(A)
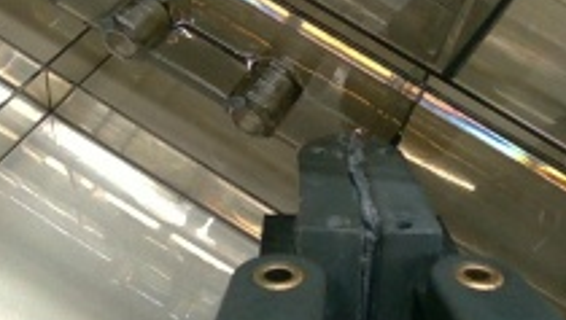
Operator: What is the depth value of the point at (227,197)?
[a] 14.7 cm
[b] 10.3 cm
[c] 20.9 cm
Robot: a
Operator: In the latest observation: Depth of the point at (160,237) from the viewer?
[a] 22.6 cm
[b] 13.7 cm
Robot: b
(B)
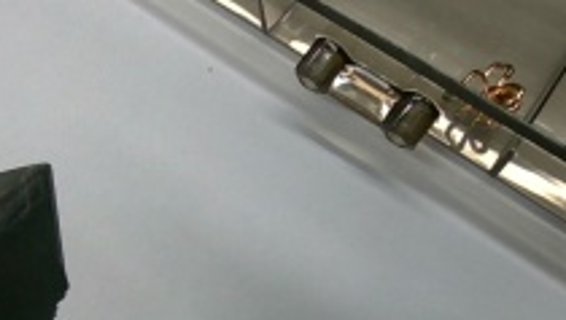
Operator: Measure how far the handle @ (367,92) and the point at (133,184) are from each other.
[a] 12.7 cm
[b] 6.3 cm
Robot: b
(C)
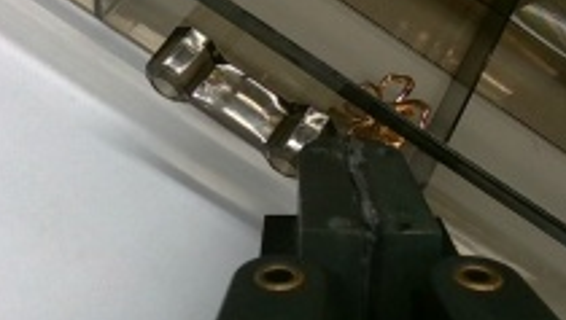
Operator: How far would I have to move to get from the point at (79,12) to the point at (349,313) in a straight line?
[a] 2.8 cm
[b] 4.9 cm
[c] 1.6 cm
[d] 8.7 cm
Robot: d
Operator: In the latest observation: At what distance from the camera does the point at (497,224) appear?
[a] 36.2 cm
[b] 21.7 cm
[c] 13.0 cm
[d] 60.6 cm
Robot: c
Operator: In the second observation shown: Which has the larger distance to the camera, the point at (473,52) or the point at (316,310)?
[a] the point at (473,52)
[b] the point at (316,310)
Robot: a
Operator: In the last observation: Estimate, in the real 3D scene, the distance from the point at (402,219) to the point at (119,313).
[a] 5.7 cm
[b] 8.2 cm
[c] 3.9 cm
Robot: a
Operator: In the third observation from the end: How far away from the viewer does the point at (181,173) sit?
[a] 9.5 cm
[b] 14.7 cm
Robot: b
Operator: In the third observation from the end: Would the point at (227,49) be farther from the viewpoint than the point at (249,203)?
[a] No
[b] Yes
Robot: a
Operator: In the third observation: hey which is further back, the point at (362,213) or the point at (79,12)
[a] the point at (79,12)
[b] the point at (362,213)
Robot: a
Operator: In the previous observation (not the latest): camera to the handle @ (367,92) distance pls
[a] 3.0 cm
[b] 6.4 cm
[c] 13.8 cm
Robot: c
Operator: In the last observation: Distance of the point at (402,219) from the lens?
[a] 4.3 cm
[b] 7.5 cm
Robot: b
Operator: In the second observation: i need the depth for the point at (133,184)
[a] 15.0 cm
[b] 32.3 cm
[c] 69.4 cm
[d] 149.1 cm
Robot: a
